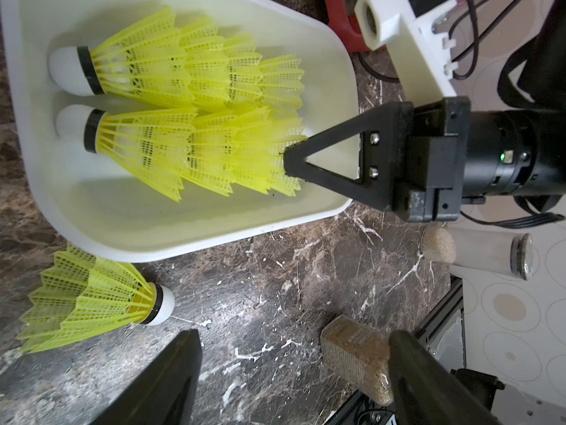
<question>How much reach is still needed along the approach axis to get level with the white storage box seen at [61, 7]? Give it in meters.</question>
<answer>0.111 m more.</answer>
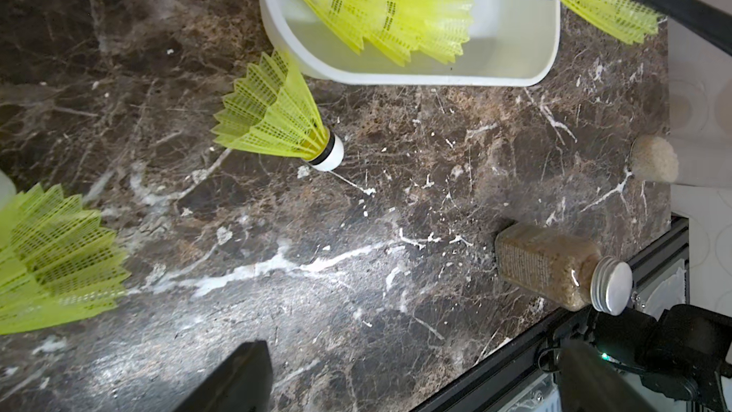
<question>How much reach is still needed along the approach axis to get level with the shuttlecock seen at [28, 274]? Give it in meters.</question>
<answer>0.044 m more.</answer>
